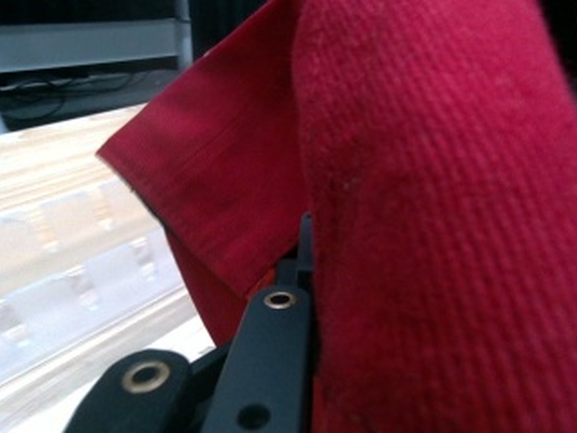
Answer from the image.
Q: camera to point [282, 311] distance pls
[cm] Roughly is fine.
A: I'd say 8 cm.
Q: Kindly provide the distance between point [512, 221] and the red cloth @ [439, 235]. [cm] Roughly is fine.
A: 1 cm
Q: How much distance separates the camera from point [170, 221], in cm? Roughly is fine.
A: 14 cm, roughly.
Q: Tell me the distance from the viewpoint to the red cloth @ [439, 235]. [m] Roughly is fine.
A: Estimated at 0.05 m.
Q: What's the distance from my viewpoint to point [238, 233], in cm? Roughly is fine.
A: About 14 cm from the camera.
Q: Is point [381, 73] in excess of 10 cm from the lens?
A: no
